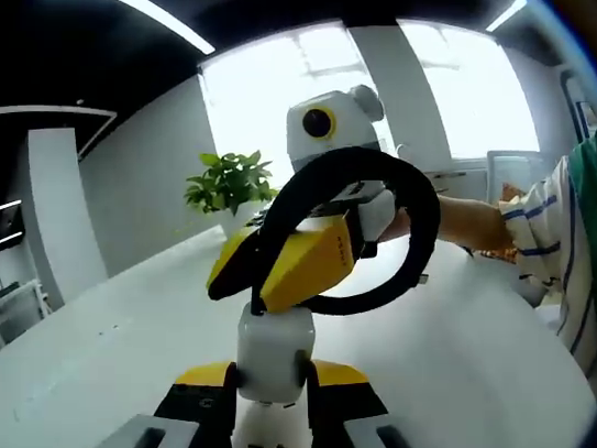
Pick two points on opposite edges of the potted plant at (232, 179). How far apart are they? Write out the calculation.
True span ≈ 32.2 cm
Edges: (201, 211), (259, 153)
Span in pixels = √((259 - 201)² + (211 - 153)²) = 82 px
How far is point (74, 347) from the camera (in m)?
0.30
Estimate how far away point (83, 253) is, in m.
2.09
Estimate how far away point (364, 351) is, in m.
0.17
